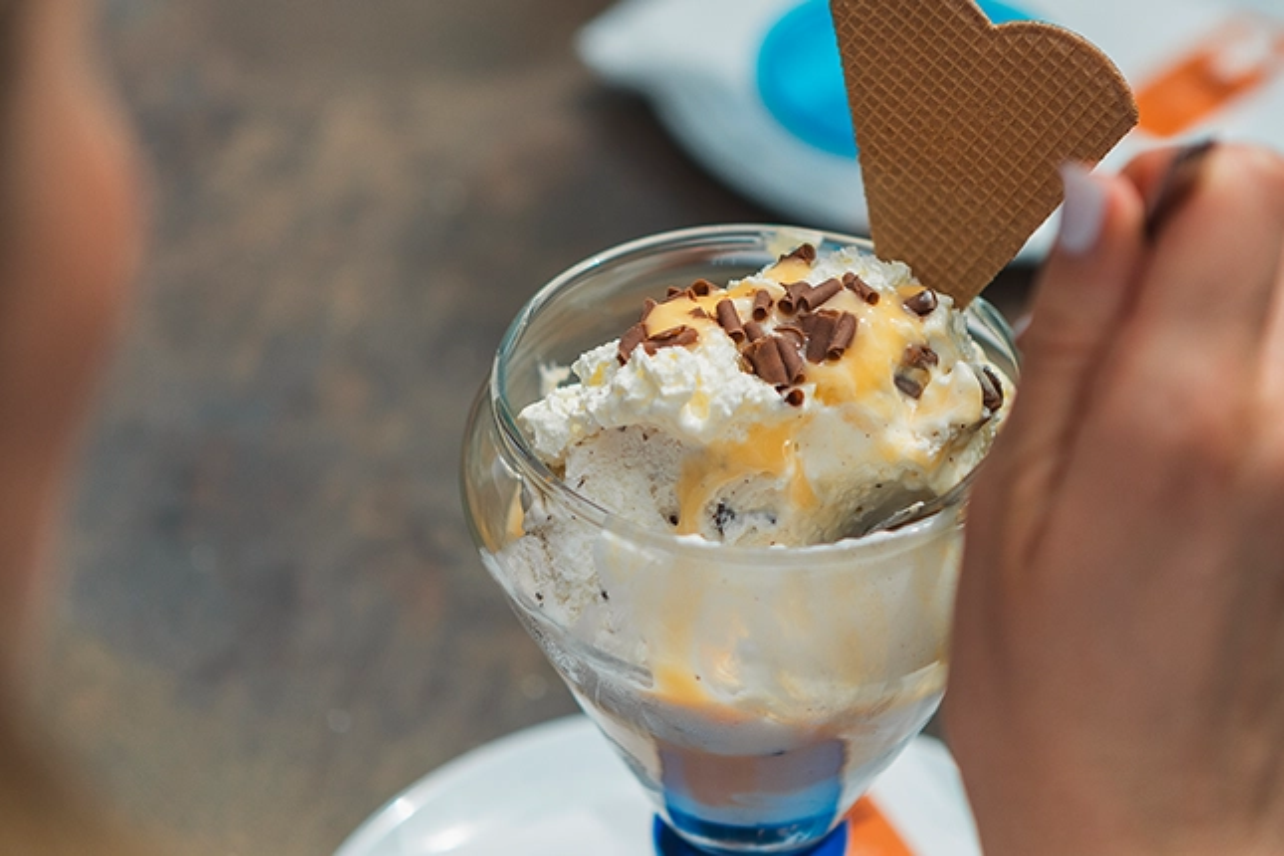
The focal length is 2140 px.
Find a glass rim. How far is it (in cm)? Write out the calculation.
Position in the image: (693, 542)
Edge pixels: (498, 351), (964, 494)
Span in the image = √((964 − 498)² + (494 − 351)²) = 487 px
Real span ≈ 8.7 cm
Depth = focal length × real span ÷ span in the image = 2140 × 8.7 ÷ 487 = 38.2 cm
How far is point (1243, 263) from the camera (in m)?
0.299
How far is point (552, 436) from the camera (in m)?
0.396
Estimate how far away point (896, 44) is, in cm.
39.3
